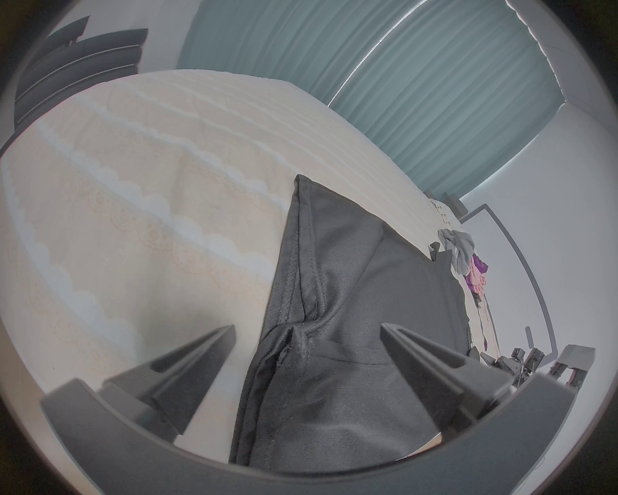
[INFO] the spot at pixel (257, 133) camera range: 21.5 centimetres
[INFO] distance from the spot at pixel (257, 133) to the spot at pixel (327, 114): 68.9 centimetres
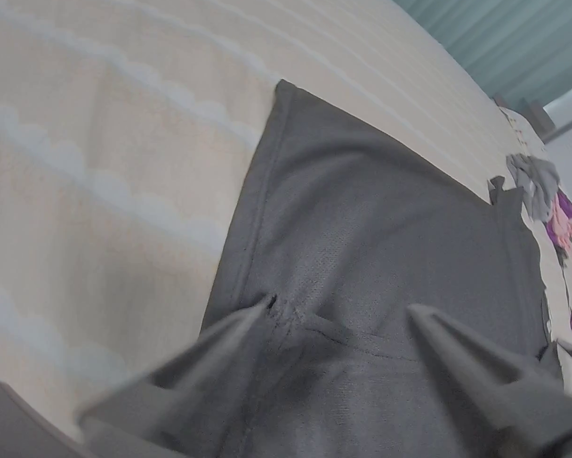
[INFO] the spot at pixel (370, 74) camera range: 28.1 centimetres
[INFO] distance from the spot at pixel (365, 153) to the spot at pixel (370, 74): 17.0 centimetres
